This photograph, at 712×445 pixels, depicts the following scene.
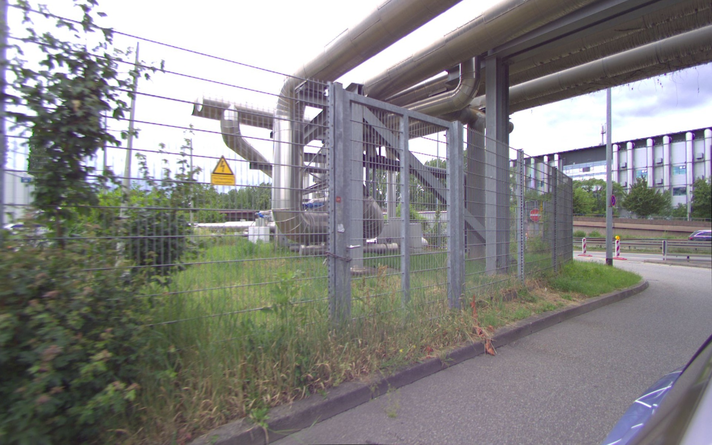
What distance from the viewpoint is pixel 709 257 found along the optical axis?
21563 millimetres

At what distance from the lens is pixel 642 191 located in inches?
2171

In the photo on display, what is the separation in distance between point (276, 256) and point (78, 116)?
165 centimetres

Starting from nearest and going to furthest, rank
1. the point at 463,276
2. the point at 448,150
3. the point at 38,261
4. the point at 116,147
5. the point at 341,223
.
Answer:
the point at 38,261
the point at 116,147
the point at 341,223
the point at 448,150
the point at 463,276

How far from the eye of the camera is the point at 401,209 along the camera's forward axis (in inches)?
170

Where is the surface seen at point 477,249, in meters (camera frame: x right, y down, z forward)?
(3.69, 0.89, 10.76)

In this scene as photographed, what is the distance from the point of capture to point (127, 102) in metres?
2.66

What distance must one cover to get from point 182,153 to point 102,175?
606 mm

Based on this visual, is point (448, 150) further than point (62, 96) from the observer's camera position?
Yes

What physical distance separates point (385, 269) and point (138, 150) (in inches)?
247

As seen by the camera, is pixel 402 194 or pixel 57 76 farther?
pixel 402 194

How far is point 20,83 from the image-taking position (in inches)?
79.1

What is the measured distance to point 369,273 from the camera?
768 cm

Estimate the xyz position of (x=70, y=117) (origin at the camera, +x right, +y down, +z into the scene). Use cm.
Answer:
(-170, -58, 223)

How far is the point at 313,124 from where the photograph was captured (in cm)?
345

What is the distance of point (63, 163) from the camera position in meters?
2.40

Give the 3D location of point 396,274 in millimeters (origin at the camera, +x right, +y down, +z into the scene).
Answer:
(950, 1136, 7647)

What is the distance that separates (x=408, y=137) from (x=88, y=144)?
3.10 meters

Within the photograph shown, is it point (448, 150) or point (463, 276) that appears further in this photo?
point (463, 276)

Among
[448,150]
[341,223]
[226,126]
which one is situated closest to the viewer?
[226,126]

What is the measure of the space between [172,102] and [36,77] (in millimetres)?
803

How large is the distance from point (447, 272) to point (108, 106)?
6986 mm

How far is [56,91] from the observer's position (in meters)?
2.28
